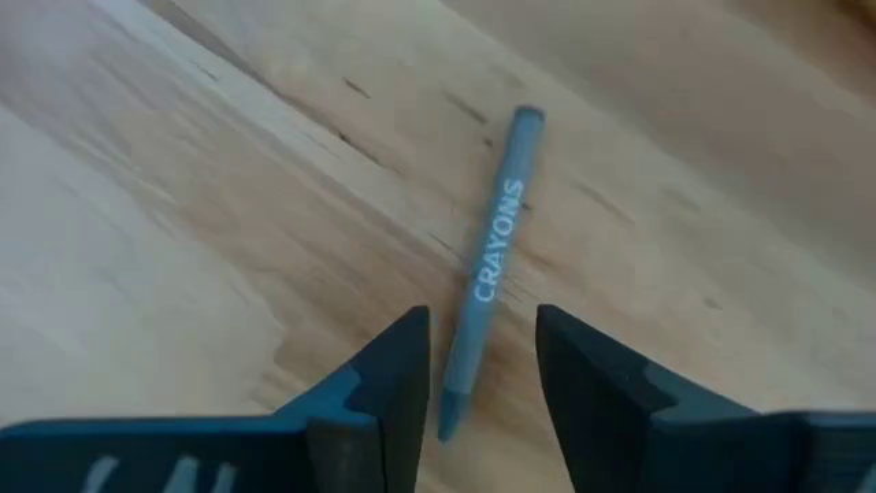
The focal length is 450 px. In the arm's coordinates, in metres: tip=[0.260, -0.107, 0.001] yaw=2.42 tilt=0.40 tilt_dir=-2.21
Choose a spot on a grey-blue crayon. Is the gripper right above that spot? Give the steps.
Grey-blue crayon: pixel (496, 233)
Spot straight below the gripper: (487, 319)
Gap right in the image ≈ 0.001 m
Gap up in the image ≈ 0.023 m
Image right, in the arm's axes = (cos(yaw), sin(yaw)) = (cos(2.42), sin(2.42)) = (-0.751, 0.661)
Image up, in the arm's axes = (-sin(yaw), cos(yaw)) = (-0.661, -0.751)
Move = gap right × image right + gap up × image up = 0.001 × (-0.751, 0.661) + 0.023 × (-0.661, -0.751) = (-0.016, -0.017) m
New position = tip + move = (0.260, -0.107) + (-0.016, -0.017) = (0.244, -0.124) m
Length of the move = √((-0.016)² + (-0.017)²) = 0.023 m
Lined up (within 0.02 m)? 0.023 ≥ 0.02, so no
